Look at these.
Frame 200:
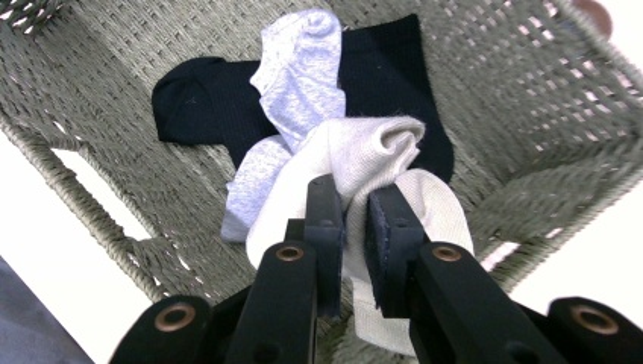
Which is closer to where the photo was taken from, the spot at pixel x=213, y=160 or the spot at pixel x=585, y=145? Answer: Between the spot at pixel x=213, y=160 and the spot at pixel x=585, y=145, the one that comes first in depth is the spot at pixel x=585, y=145.
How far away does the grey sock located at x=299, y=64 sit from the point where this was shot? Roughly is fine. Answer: The grey sock located at x=299, y=64 is at a depth of 26 centimeters.
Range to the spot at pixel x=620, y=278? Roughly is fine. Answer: Relative to the camera, the spot at pixel x=620, y=278 sits at a depth of 27 centimeters.
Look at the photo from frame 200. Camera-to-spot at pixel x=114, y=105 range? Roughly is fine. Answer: Judging by eye, the spot at pixel x=114, y=105 is 29 centimeters from the camera.
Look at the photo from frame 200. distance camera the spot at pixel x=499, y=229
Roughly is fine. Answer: The range from the camera to the spot at pixel x=499, y=229 is 21 centimeters.
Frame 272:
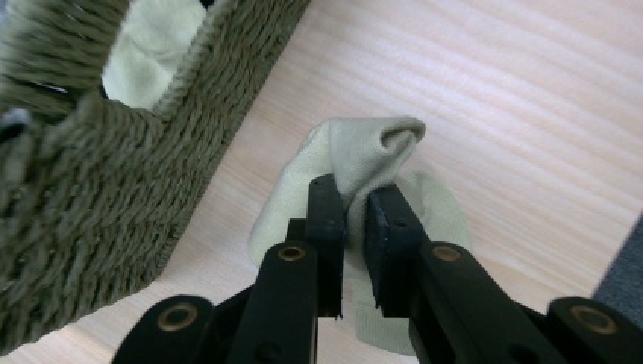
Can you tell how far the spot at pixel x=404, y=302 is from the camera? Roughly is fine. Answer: The spot at pixel x=404, y=302 appears at a camera distance of 8 centimeters.
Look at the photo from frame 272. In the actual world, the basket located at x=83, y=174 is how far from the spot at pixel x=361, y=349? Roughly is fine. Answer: The vector from the basket located at x=83, y=174 to the spot at pixel x=361, y=349 has a length of 15 centimeters.
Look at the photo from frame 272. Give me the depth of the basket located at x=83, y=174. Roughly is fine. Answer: The picture puts the basket located at x=83, y=174 at a depth of 9 centimeters.
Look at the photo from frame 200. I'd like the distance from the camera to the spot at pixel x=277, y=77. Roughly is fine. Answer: Relative to the camera, the spot at pixel x=277, y=77 sits at a depth of 25 centimeters.
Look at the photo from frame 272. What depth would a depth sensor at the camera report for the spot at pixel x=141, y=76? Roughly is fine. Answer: The camera sees the spot at pixel x=141, y=76 at a depth of 15 centimeters.
